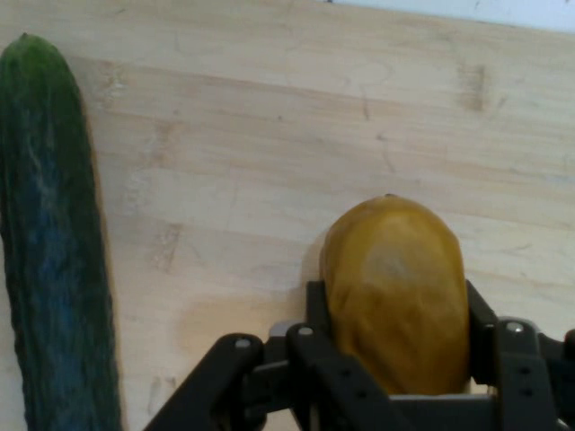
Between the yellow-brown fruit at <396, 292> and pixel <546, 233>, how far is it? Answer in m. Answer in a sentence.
The Euclidean distance from pixel <546, 233> to the yellow-brown fruit at <396, 292> measures 0.122 m.
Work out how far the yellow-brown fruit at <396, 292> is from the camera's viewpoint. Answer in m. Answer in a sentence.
The range from the camera to the yellow-brown fruit at <396, 292> is 0.149 m.
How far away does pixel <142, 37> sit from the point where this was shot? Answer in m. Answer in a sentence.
The range from the camera to pixel <142, 37> is 0.267 m.
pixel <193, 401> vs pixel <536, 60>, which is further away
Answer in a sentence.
Given pixel <193, 401> and pixel <536, 60>, the farther one from the lens is pixel <536, 60>.
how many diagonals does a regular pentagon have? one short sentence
A regular pentagon has five diagonals.
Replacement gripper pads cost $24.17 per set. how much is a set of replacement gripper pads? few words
$24.17 per set
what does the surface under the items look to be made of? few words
Light wood, maybe bamboo
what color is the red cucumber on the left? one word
Green
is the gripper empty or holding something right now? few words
Holding something
